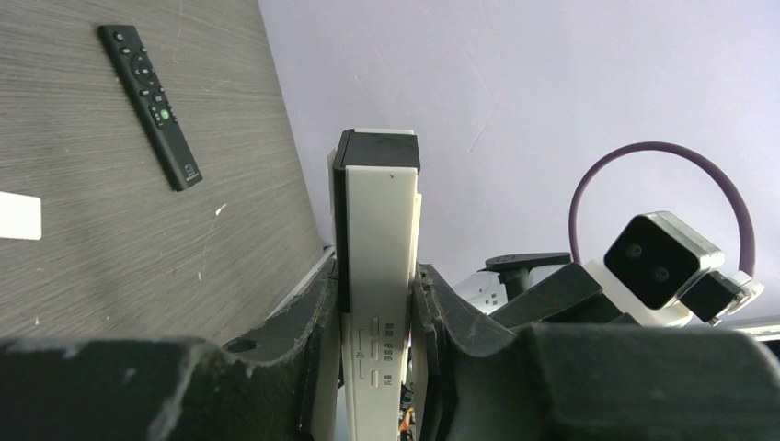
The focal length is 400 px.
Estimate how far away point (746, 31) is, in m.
0.630
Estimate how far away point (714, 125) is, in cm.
66.6
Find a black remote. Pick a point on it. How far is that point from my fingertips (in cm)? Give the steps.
Where the fingertips would meet: at (381, 270), depth ≈ 14.9 cm
Black remote: at (120, 39), depth ≈ 34.0 cm
Ahead = object depth − fingertip depth = 34.0 − 14.9 = 19.1 cm
Right of the fingertips ≈ -22.9 cm
Down from the fingertips ≈ -17.6 cm
Distance = √(ahead² + right² + down²) = √(19.1² + (-22.9)² + (-17.6)²) = 34.6 cm
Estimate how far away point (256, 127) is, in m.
0.584
